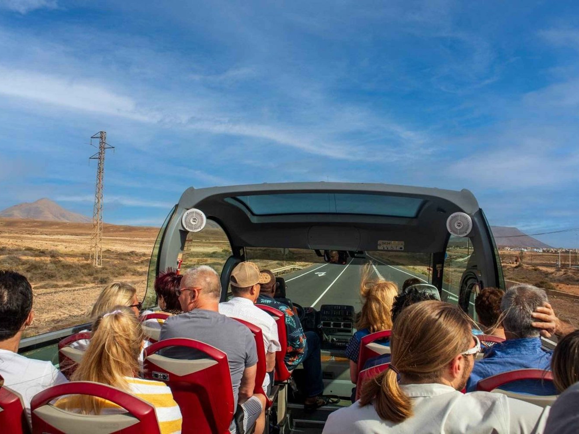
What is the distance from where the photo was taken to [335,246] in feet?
22.7

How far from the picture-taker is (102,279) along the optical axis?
3743cm

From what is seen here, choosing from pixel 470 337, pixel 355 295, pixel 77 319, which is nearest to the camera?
pixel 470 337

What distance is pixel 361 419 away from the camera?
1.70m

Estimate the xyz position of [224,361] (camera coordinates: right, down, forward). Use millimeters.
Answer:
(-351, 774, 2591)

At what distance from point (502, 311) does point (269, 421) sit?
8.00 feet

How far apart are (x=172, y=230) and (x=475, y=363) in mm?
3059

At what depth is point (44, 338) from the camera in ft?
12.2

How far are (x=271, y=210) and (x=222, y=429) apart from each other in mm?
4214

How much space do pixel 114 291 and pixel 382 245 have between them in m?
4.08

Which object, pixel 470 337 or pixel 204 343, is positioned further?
pixel 204 343

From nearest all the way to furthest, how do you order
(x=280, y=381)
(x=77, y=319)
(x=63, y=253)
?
(x=280, y=381) → (x=77, y=319) → (x=63, y=253)

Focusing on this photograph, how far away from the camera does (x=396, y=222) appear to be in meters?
6.72

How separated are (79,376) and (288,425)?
2.88m

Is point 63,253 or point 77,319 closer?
point 77,319

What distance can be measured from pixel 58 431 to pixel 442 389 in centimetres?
151

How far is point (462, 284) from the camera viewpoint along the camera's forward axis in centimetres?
540

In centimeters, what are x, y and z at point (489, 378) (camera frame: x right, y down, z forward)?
(87, 70, 209)

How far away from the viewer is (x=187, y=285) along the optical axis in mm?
3365

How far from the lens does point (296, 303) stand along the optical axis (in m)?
6.80

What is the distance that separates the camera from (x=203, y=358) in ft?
8.80

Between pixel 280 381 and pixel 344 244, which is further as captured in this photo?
pixel 344 244

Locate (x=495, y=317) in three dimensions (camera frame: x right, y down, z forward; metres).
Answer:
(1.48, 0.72, 3.46)
